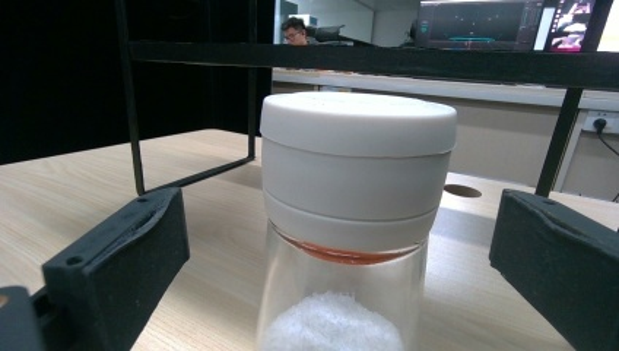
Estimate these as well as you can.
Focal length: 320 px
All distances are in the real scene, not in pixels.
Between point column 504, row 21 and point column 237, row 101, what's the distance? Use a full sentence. The distance of point column 504, row 21 from point column 237, row 101 is about 145.7cm.
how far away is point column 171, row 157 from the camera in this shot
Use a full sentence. Point column 171, row 157 sits 50.8cm from the camera.
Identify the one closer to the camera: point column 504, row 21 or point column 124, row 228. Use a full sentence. Between point column 504, row 21 and point column 124, row 228, the lens is nearest to point column 124, row 228.
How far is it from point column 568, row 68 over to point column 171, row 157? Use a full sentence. The straight-line distance between point column 568, row 68 and point column 171, row 157 is 49.5cm.
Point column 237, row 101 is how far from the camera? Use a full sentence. Point column 237, row 101 has a depth from the camera of 158.1cm.
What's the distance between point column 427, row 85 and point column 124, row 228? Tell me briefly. Straight-line distance, point column 427, row 85 to point column 124, row 228: 170.8cm.
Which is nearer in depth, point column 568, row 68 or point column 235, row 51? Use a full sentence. In the comparison between point column 568, row 68 and point column 235, row 51, the closer to the camera is point column 568, row 68.
